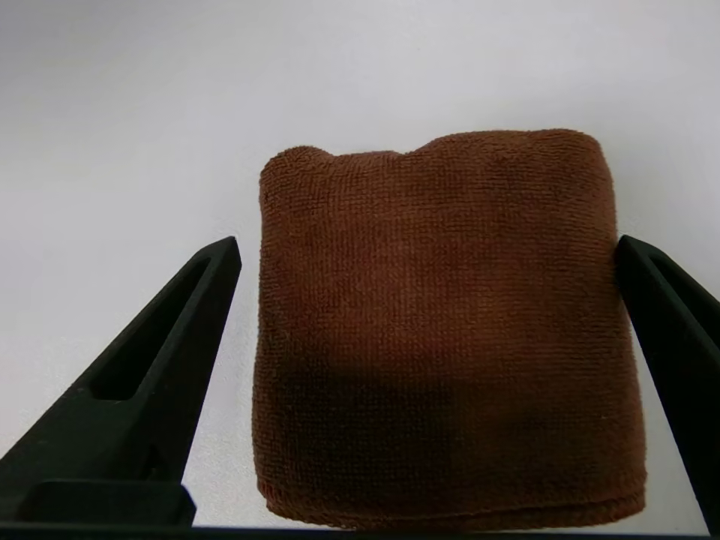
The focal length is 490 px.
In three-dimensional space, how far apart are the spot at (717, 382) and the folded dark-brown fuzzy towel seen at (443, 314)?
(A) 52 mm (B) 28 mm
A
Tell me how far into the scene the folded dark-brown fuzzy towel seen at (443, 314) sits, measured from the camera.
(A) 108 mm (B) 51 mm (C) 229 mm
A
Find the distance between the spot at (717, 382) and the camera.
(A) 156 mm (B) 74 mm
B
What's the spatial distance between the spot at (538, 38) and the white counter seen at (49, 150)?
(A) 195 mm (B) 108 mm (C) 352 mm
A
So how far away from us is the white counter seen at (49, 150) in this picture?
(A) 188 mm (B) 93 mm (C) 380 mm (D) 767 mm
A
